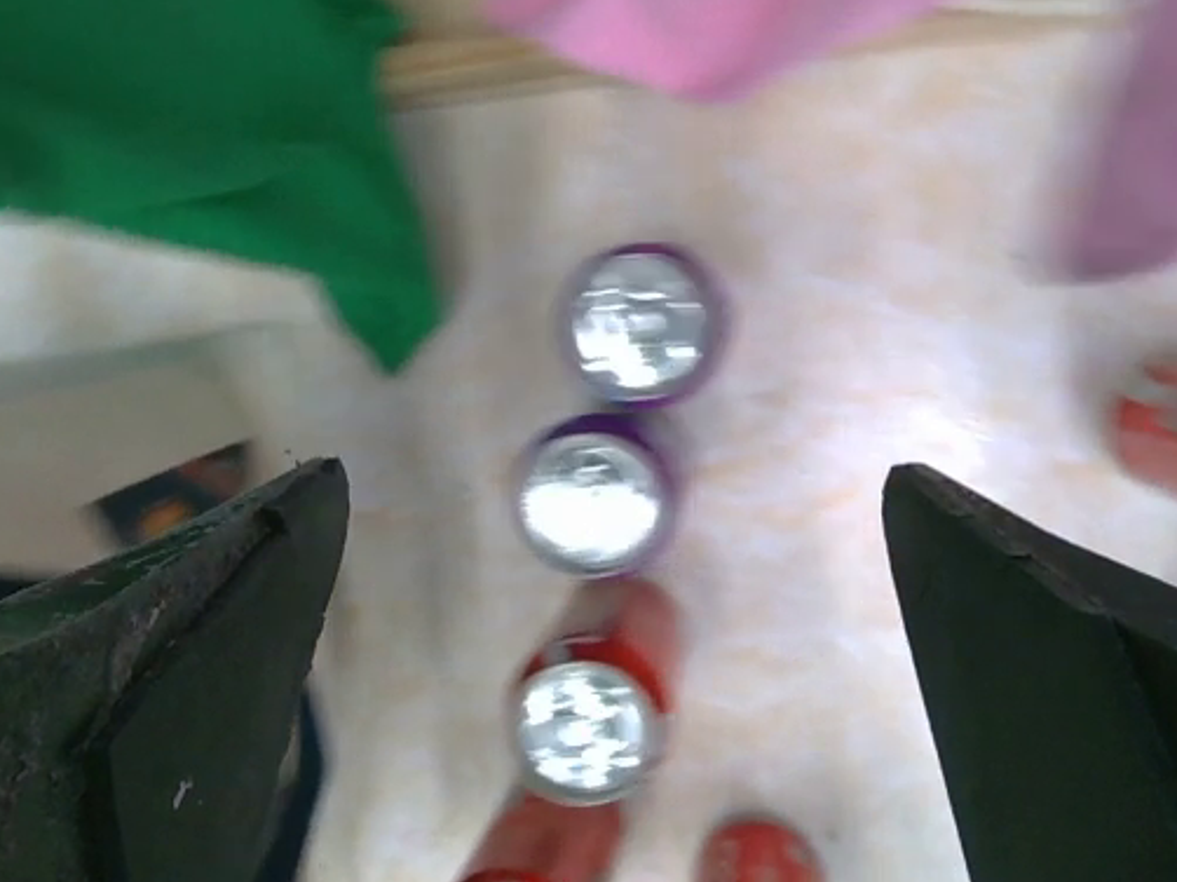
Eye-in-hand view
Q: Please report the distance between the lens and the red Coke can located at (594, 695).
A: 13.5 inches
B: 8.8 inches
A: A: 13.5 inches
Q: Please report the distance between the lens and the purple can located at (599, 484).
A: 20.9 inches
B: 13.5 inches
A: B: 13.5 inches
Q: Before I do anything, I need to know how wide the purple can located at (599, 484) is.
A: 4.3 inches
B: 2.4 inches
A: B: 2.4 inches
